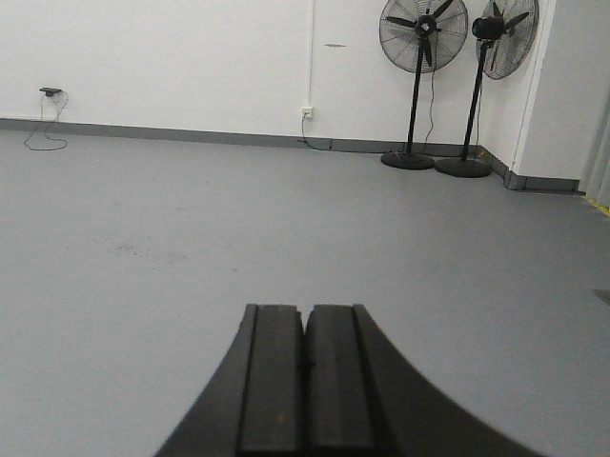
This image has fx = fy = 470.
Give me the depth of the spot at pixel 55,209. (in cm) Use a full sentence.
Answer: From the lens, the spot at pixel 55,209 is about 243.8 centimetres away.
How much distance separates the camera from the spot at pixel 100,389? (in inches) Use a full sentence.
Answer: The estimated depth of the spot at pixel 100,389 from the camera is 52.3 inches.
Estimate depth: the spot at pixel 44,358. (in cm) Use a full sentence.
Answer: The spot at pixel 44,358 is at a depth of 143.1 centimetres.
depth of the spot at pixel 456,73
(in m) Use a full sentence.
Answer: In camera coordinates, the spot at pixel 456,73 has a depth of 3.430 metres.
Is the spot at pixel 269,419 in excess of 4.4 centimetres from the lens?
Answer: yes
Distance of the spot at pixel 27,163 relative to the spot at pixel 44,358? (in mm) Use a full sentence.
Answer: The distance separating the spot at pixel 44,358 and the spot at pixel 27,163 is roughly 2093 millimetres.
